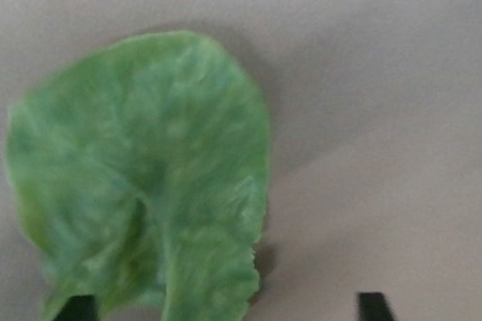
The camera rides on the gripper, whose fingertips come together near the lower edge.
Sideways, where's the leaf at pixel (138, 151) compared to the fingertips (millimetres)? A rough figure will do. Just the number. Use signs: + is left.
33
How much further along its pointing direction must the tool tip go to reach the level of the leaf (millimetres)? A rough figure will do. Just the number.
36
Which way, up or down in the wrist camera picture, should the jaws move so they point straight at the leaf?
up
